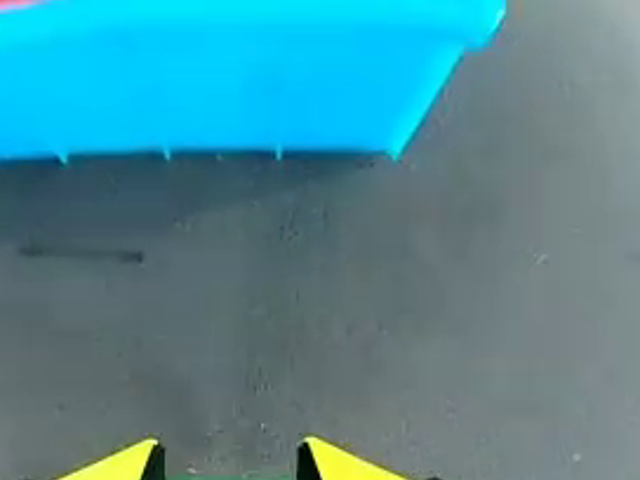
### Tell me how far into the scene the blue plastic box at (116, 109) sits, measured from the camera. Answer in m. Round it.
Around 0.12 metres.

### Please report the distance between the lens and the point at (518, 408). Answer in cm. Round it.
It's about 14 centimetres away.

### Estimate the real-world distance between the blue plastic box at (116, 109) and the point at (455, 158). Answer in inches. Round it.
Roughly 4 inches in a straight line.

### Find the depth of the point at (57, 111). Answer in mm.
The camera is 114 millimetres from the point at (57, 111).

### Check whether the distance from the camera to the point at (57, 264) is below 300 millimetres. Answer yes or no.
Yes.

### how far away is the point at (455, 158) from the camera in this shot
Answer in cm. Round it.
Somewhere near 16 centimetres.

